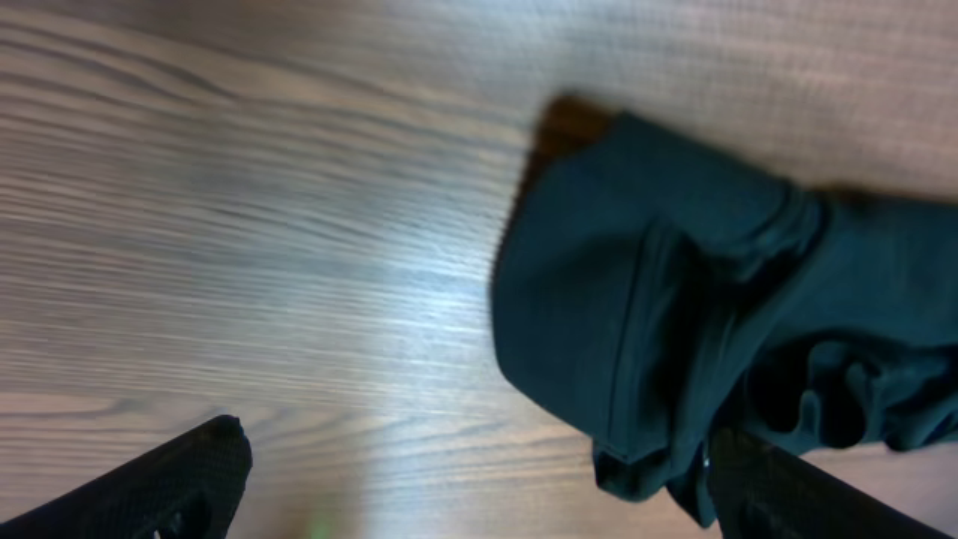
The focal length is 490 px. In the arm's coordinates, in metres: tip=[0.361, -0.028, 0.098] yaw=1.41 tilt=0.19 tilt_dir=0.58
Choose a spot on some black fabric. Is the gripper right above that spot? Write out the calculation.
Black fabric: pixel (720, 298)
Going straight down, the gripper lands at: (444, 203)
Gap right in the image ≈ 0.101 m
Gap up in the image ≈ -0.028 m
Image right, in the arm's axes = (cos(yaw), sin(yaw)) = (cos(1.41), sin(1.41)) = (0.160, 0.987)
Image up, in the arm's axes = (-sin(yaw), cos(yaw)) = (-0.987, 0.160)
Move = gap right × image right + gap up × image up = 0.101 × (0.160, 0.987) + (-0.028) × (-0.987, 0.160) = (0.044, 0.095) m
Goal = tip + move = (0.361, -0.028) + (0.044, 0.095) = (0.405, 0.067) m
Distance to move = √(0.044² + 0.095²) = 0.105 m
Lined up (within 0.02 m)? 0.105 ≥ 0.02, so no
